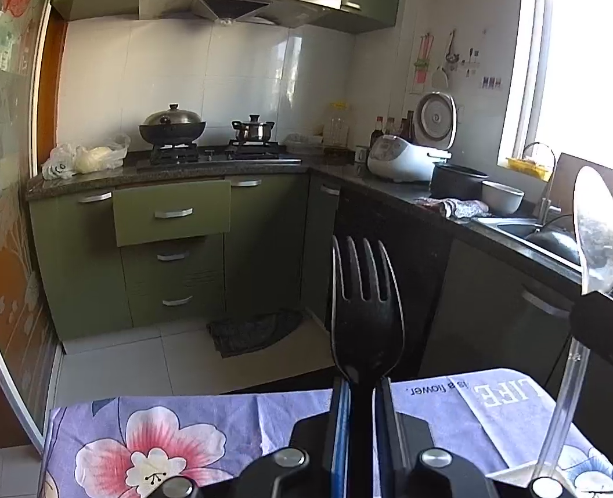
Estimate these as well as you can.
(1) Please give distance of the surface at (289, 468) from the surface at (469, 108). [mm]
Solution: about 1670 millimetres
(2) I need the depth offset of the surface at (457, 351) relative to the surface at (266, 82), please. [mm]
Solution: about -1014 millimetres
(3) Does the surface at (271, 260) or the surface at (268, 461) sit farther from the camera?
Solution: the surface at (271, 260)
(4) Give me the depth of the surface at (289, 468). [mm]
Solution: about 70 millimetres
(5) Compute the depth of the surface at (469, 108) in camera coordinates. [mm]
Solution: about 1407 millimetres
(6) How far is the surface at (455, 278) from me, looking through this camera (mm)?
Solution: about 889 millimetres
